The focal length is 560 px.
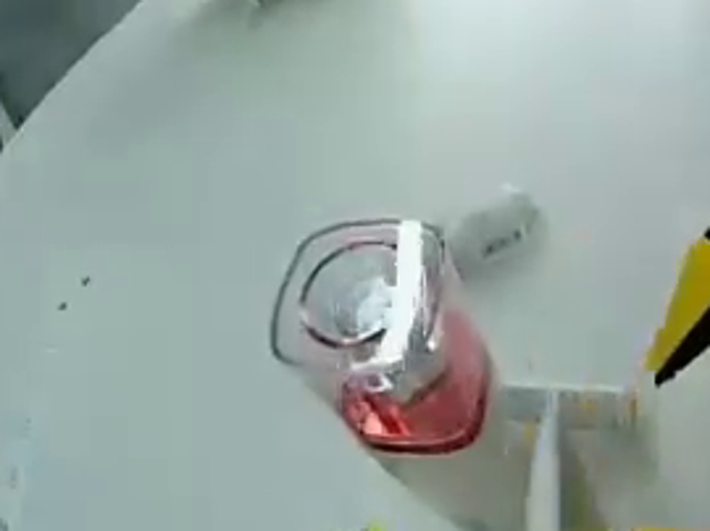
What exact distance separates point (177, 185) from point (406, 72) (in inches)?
9.44

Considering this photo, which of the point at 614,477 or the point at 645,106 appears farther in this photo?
the point at 645,106

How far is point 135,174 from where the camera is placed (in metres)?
0.561

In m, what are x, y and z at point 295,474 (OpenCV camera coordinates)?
(-0.037, 0.108, 0.282)

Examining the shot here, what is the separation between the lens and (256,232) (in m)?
0.419

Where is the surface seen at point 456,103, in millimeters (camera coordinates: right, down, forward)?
(78, -133, 440)

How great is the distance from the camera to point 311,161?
1.484ft

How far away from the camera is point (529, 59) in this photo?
0.452 m

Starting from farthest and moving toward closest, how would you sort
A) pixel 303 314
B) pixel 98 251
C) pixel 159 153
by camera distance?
pixel 159 153 > pixel 98 251 > pixel 303 314

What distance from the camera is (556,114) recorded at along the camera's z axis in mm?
390

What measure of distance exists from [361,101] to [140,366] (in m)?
0.290

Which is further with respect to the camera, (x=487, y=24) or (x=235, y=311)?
(x=487, y=24)

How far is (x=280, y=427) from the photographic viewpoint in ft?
0.996

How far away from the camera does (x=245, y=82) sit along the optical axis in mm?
606

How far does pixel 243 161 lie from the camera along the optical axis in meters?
0.492

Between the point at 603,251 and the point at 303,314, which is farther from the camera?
the point at 603,251

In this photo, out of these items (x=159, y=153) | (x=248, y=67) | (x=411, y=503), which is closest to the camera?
(x=411, y=503)

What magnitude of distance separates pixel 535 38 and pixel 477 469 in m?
0.445

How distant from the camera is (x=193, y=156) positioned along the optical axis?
1.757 feet

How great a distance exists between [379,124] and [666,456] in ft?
1.109

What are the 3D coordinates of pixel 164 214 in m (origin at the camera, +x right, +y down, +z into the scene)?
(-0.179, -0.046, 0.488)

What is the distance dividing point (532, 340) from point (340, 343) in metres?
0.191

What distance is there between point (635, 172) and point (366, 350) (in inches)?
11.36
